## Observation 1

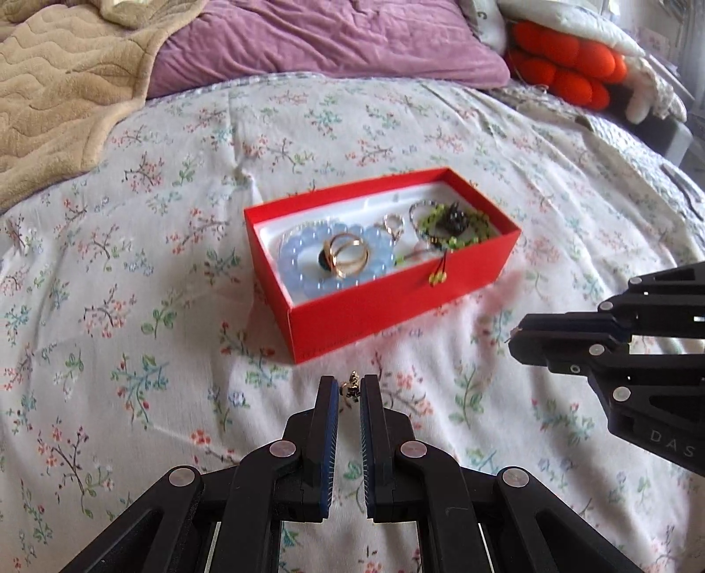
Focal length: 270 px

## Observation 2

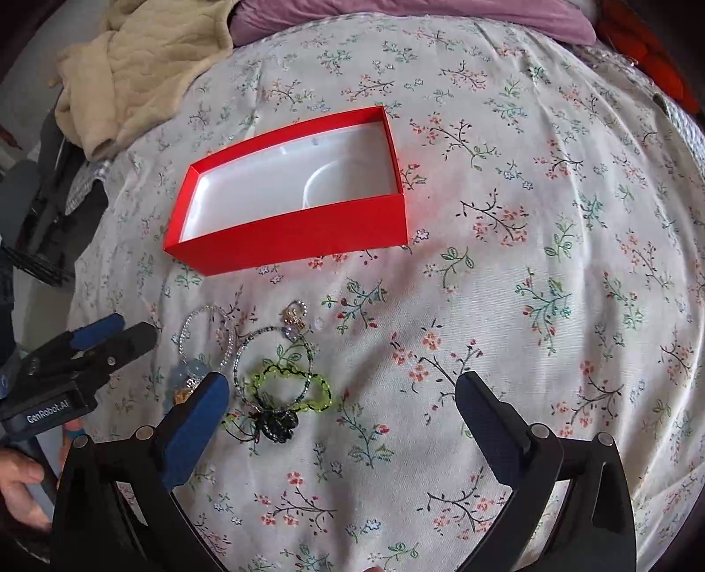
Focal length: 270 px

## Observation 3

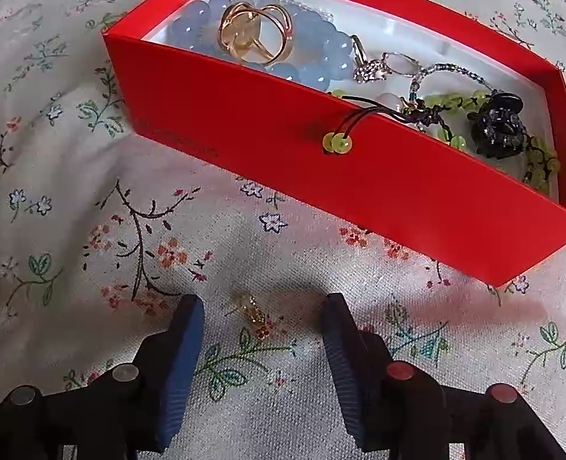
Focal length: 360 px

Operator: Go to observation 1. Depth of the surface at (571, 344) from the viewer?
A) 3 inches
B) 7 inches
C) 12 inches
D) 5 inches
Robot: D
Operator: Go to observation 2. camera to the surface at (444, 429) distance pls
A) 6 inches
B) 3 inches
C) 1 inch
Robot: A
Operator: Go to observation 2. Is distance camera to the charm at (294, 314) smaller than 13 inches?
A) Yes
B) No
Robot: A
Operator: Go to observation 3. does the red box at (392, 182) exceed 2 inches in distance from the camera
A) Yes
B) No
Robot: A
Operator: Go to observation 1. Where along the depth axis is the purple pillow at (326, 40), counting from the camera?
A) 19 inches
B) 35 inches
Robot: A
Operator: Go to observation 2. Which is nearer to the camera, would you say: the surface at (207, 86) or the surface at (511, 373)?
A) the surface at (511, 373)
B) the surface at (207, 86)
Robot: A
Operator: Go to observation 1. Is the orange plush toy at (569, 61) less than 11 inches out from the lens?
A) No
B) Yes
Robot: A
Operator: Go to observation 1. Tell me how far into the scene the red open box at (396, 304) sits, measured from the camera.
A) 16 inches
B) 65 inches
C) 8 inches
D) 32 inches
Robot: C
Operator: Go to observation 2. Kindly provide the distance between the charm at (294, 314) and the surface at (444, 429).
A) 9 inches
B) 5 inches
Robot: B
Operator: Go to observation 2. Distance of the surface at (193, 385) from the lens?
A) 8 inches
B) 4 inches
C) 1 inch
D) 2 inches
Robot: A
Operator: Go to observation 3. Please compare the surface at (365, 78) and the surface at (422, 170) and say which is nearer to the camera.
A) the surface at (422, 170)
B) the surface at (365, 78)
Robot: A
